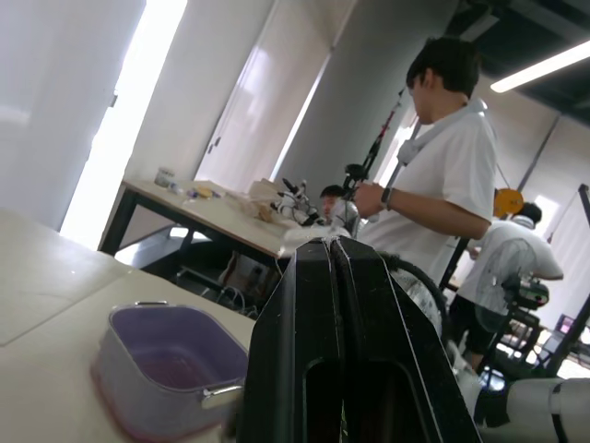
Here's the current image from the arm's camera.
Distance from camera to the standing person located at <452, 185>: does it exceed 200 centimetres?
nope
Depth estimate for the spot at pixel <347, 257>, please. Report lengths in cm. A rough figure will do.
about 8 centimetres
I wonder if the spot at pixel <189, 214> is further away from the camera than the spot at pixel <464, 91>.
yep
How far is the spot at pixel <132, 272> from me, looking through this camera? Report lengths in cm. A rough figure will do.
about 68 centimetres
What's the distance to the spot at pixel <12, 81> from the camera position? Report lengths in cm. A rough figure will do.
about 89 centimetres
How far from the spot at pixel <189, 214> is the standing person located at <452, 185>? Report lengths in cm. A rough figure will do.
about 91 centimetres
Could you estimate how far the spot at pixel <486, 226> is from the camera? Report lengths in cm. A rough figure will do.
about 91 centimetres
